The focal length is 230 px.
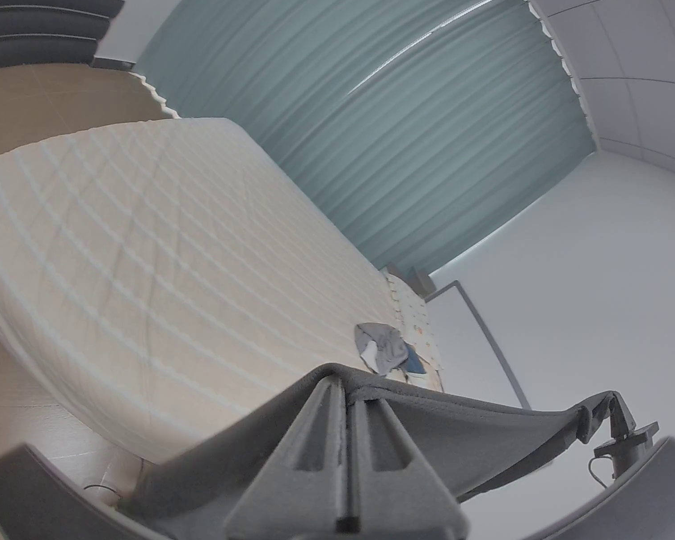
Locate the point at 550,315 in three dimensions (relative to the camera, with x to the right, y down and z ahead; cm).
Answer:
(127.5, 29.0, 106.8)

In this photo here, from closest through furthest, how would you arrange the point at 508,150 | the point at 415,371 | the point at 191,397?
the point at 191,397
the point at 415,371
the point at 508,150

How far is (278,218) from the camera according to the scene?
101.0 centimetres

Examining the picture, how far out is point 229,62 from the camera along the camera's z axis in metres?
1.260

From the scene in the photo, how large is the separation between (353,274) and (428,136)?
120.1 cm

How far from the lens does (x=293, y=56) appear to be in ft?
4.114

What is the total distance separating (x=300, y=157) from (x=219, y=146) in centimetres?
83.5

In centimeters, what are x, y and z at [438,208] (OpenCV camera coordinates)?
(85.6, -51.7, 181.7)

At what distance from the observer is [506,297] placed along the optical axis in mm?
1394

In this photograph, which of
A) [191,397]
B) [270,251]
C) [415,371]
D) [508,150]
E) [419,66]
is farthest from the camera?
[508,150]

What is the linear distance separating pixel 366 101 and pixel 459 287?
5.262 feet

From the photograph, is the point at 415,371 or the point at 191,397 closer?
the point at 191,397

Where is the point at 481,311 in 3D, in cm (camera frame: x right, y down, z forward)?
(102.5, 30.7, 147.8)

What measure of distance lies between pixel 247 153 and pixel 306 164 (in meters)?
0.641

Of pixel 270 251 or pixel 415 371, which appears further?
pixel 415 371

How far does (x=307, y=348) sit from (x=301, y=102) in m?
1.642

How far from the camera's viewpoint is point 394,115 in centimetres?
145.5

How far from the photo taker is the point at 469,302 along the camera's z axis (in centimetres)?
158.2

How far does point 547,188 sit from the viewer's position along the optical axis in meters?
1.613

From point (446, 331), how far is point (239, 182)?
1604mm

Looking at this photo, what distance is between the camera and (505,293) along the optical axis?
1417 millimetres

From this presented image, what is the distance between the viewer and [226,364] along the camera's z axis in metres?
0.445

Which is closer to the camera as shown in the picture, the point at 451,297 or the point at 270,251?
the point at 270,251
